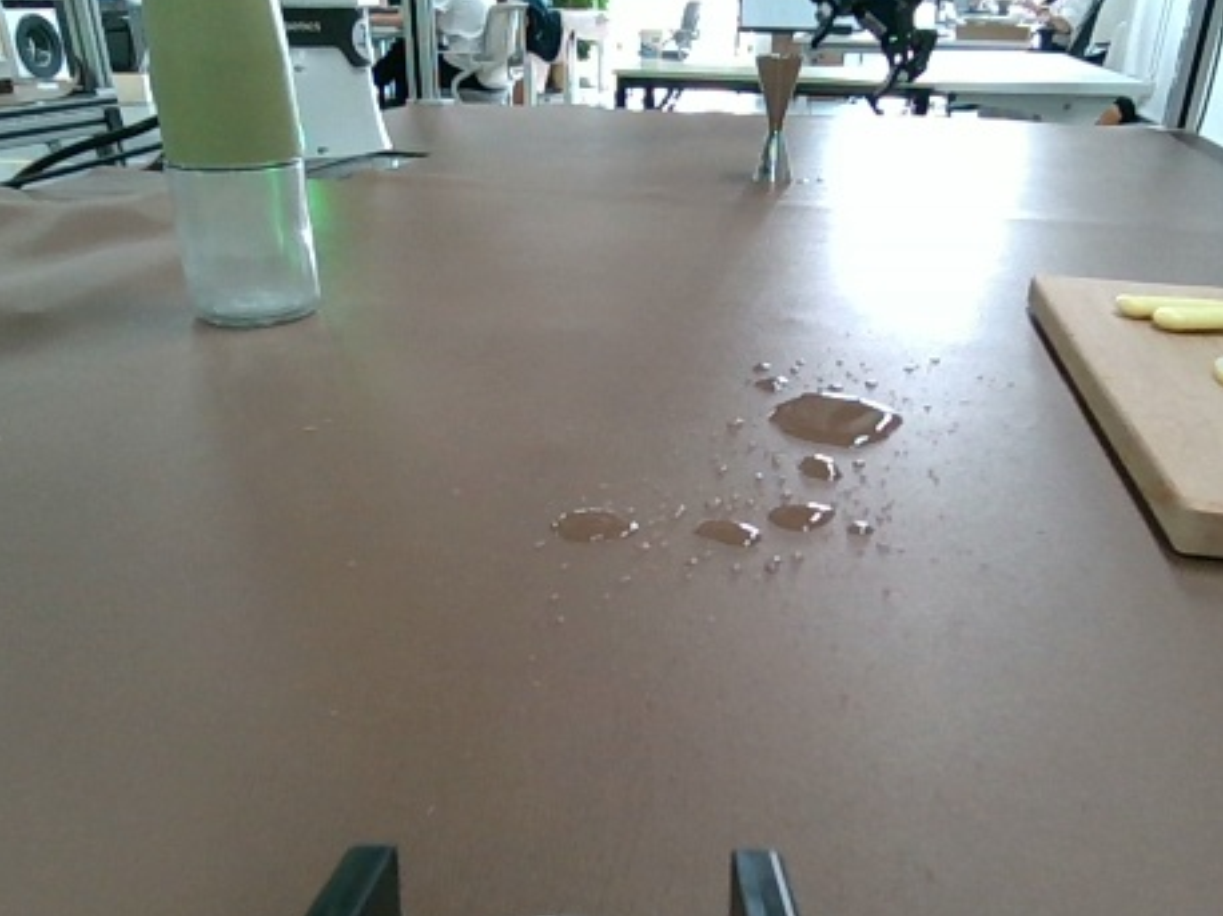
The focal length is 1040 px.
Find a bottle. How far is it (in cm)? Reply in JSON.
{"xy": [225, 94], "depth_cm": 51.9}
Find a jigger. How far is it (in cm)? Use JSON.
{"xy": [778, 100], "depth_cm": 102.4}
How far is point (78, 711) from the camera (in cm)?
26.2
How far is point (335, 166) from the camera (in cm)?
107.3
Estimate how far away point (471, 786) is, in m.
0.24
